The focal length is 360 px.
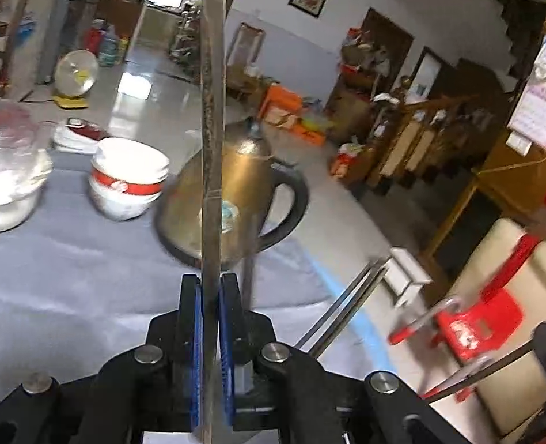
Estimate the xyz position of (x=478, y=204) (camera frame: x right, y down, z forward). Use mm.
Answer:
(1521, -93, 2273)

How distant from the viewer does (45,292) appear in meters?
0.362

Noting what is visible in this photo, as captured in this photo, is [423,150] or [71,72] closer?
[71,72]

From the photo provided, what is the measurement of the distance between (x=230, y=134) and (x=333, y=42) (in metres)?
4.831

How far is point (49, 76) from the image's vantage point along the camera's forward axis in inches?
89.23

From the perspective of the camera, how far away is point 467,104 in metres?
3.253

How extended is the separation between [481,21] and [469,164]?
2902 mm

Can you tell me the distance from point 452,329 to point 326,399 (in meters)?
1.742

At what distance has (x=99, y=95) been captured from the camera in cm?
274.4

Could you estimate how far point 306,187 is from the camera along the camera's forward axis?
22.36 inches

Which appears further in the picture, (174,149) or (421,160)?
(421,160)

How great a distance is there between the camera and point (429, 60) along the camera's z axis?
5.116m

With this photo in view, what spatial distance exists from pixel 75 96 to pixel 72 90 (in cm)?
7.6

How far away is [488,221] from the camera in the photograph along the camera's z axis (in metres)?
2.231

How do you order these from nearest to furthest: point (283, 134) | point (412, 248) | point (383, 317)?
point (383, 317) < point (412, 248) < point (283, 134)

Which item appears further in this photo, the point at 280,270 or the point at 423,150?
the point at 423,150

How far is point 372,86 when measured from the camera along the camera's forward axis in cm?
507.8

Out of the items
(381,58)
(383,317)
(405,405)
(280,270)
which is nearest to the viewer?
(405,405)

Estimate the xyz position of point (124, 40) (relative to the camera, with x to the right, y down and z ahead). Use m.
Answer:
(-1.736, -2.212, 3.601)

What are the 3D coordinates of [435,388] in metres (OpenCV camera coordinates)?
(0.766, 0.746, 1.357)

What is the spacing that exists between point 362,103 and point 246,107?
171.7 cm

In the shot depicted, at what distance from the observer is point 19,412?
0.053m

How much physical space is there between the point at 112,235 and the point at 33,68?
2.268 m
